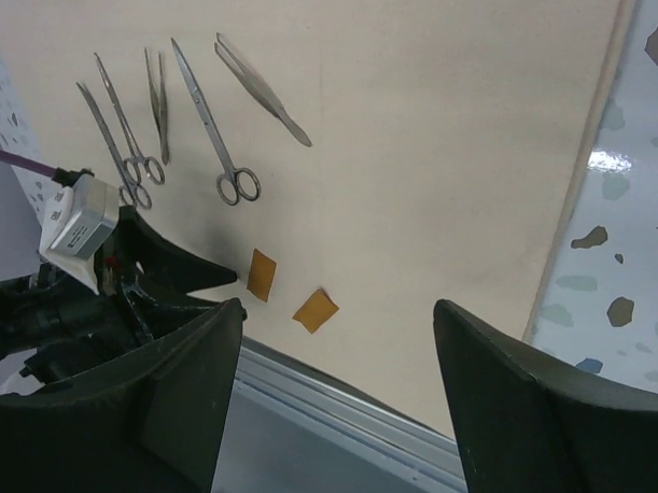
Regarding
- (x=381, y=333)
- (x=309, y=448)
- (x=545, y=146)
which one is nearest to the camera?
(x=545, y=146)

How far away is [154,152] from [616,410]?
42.8cm

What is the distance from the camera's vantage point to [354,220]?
303 mm

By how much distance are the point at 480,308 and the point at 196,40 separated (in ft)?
0.903

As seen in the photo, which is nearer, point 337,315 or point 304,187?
point 304,187

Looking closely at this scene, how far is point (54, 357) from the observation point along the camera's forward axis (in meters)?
0.327

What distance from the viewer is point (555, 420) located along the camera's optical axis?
0.208 ft

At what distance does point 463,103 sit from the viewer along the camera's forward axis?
0.222 m

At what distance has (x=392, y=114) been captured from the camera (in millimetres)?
248

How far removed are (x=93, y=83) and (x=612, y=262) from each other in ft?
1.496

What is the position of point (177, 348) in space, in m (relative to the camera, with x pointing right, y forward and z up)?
(-0.034, 0.096, -0.023)

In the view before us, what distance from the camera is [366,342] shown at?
1.173ft

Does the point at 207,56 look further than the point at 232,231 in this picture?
No

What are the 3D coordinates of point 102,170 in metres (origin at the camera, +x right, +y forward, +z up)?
(-0.255, 0.484, 0.086)

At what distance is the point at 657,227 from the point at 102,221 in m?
0.304

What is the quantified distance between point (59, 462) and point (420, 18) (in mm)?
230

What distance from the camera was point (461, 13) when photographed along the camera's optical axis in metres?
0.203

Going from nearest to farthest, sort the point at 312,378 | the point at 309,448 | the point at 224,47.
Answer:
the point at 224,47, the point at 312,378, the point at 309,448

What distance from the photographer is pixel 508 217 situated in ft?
0.773

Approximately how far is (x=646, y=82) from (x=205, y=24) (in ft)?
0.879

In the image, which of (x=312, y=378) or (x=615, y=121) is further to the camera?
(x=312, y=378)

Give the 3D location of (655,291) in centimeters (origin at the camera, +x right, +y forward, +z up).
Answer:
(16.9, 21.1, -2.3)

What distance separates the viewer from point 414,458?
0.398 m
